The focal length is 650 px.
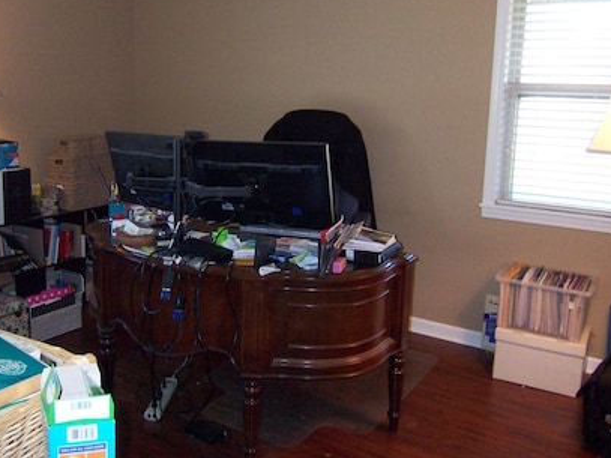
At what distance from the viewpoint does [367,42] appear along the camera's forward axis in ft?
12.4

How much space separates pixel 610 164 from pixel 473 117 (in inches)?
28.1

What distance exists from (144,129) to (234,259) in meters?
2.70

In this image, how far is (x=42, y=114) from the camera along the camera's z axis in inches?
161

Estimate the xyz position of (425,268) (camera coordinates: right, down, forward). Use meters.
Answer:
(0.71, 0.23, 3.89)

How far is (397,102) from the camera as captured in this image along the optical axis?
12.4 ft

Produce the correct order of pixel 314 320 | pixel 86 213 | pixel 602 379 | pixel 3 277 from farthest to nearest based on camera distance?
pixel 86 213, pixel 3 277, pixel 602 379, pixel 314 320

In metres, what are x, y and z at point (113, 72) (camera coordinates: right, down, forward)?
(-1.39, -1.13, 4.56)

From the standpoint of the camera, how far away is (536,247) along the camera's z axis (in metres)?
3.55

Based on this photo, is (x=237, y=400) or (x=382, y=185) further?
(x=382, y=185)

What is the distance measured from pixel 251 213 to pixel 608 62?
1.99 meters

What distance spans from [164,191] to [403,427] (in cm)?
146

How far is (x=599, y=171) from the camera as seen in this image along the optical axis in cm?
335

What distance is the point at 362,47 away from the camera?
381cm

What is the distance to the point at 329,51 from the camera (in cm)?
393

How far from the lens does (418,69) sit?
3.67 metres

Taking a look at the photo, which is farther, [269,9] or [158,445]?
[269,9]

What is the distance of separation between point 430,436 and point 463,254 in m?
1.22

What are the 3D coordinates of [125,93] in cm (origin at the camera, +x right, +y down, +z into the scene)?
(-134, -100, 469)

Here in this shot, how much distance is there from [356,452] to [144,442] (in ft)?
2.86

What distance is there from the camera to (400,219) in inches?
153

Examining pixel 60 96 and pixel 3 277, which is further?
pixel 60 96

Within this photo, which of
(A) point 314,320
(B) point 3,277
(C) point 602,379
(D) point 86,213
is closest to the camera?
(A) point 314,320
